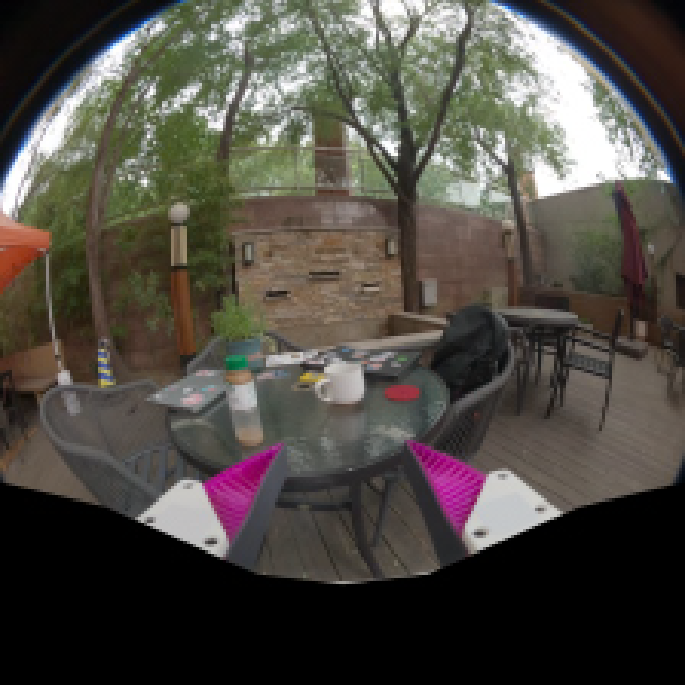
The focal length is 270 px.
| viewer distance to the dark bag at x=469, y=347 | 87 cm |
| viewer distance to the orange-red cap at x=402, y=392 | 65 cm |
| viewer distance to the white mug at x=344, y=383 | 59 cm |
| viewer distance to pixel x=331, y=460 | 41 cm |
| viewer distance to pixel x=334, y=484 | 38 cm |
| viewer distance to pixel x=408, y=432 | 47 cm |
